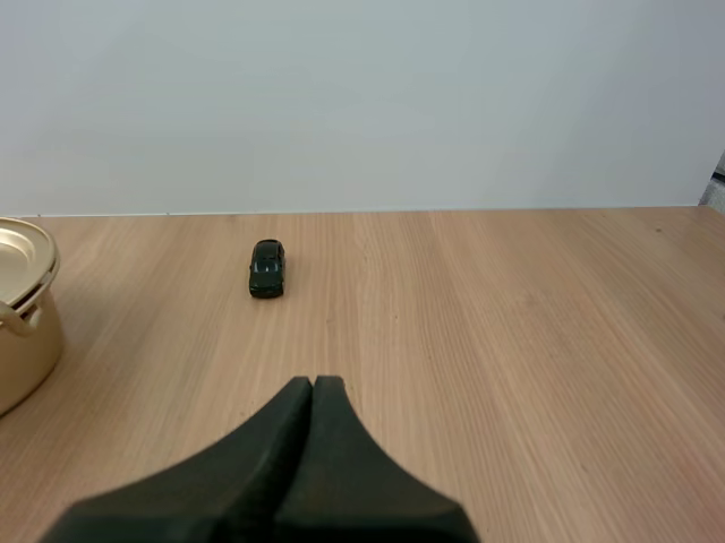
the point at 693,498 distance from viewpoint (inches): 8.8
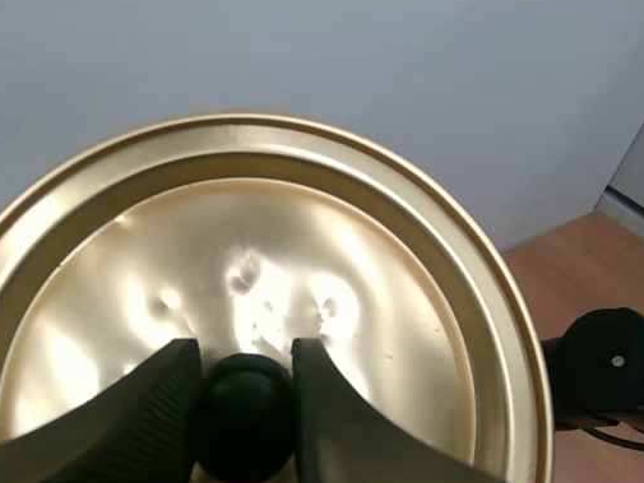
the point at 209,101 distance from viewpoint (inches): 11.9
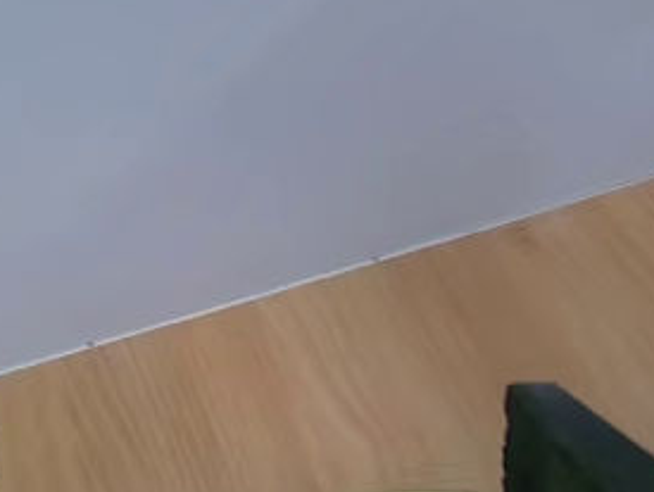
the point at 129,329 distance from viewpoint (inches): 16.9
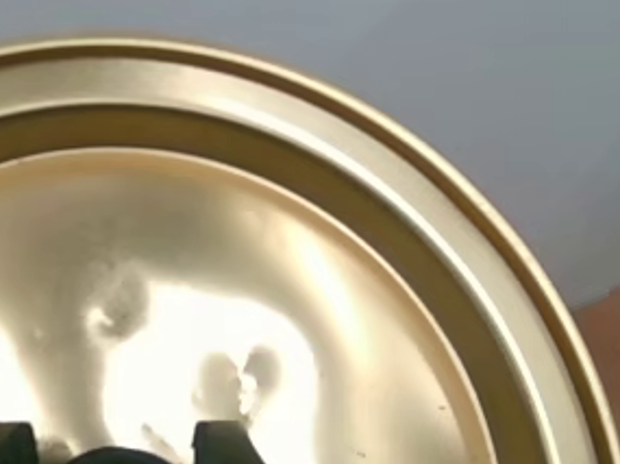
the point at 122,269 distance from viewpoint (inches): 5.8
